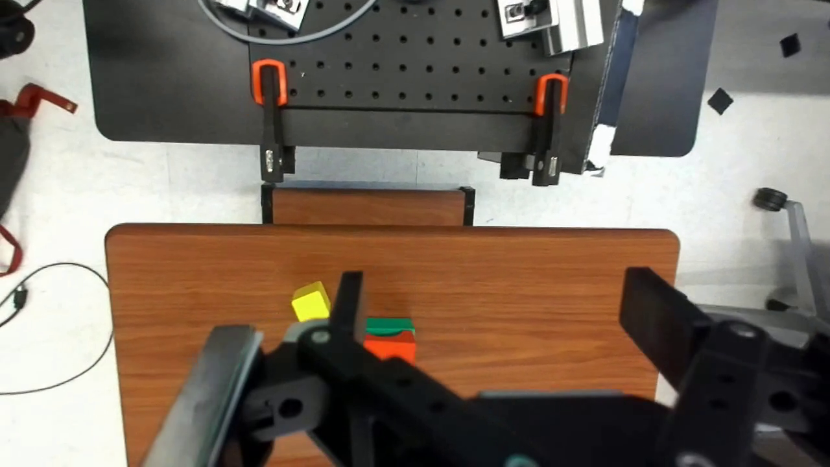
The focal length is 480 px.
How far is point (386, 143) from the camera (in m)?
0.467
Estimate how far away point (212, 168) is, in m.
1.157
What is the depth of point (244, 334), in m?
0.111
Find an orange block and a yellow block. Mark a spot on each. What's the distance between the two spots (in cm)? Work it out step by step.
Orange block: pixel (390, 346), depth ≈ 44.3 cm
Yellow block: pixel (309, 302), depth ≈ 44.7 cm
Difference across the image ≈ 8.6 cm
Depth difference = 44.7 − 44.3 = 0.4 cm
Total distance = √(difference across the image² + depth difference²) = √(8.6² + 0.4²) = 8.6 cm
